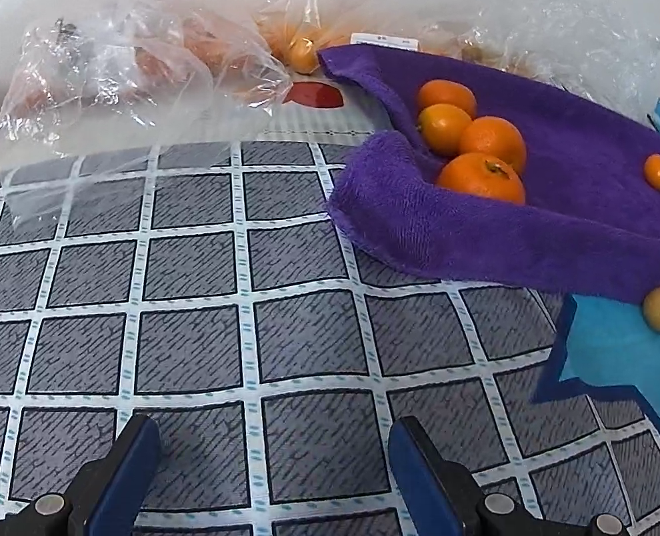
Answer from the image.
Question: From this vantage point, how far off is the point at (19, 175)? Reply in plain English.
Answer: In camera coordinates, the point at (19, 175) has a depth of 171 mm.

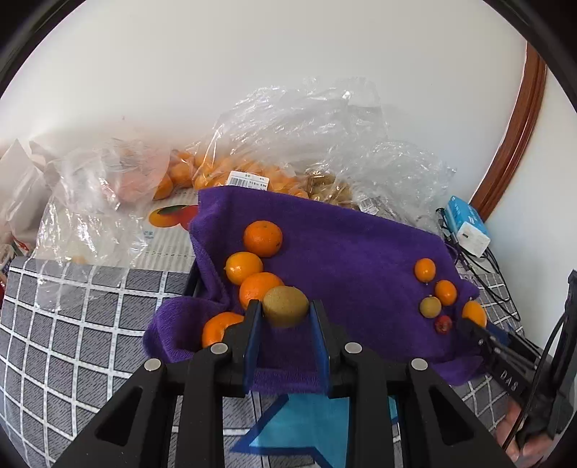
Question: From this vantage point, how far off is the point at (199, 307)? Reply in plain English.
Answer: In camera coordinates, the point at (199, 307) has a depth of 159 mm.

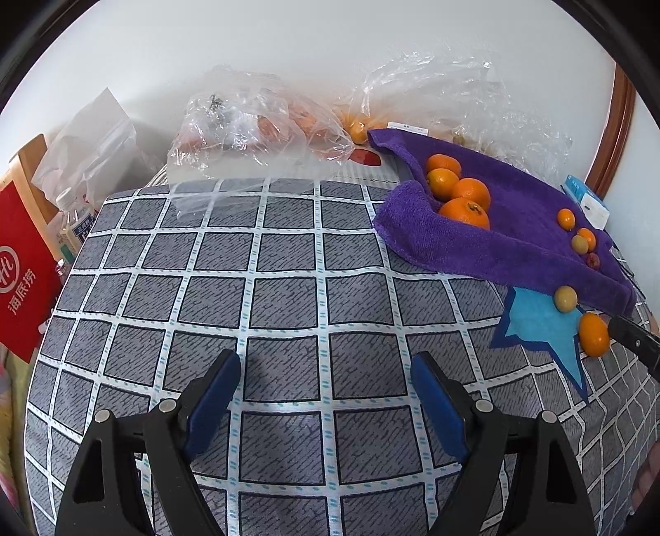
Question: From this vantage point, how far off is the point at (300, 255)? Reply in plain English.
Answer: In camera coordinates, the point at (300, 255) has a depth of 158 mm.

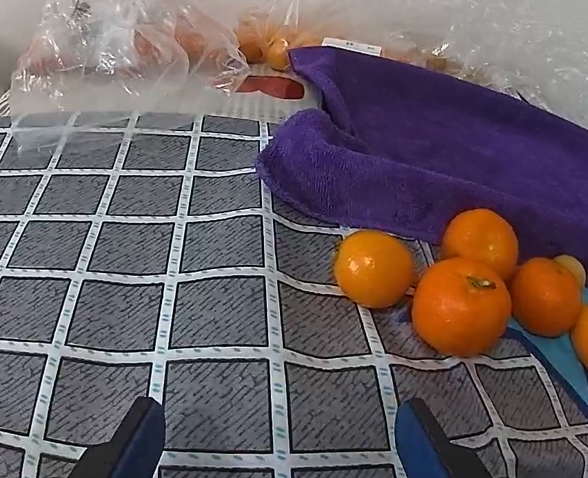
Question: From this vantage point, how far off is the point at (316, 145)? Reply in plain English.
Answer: In camera coordinates, the point at (316, 145) has a depth of 202 mm.

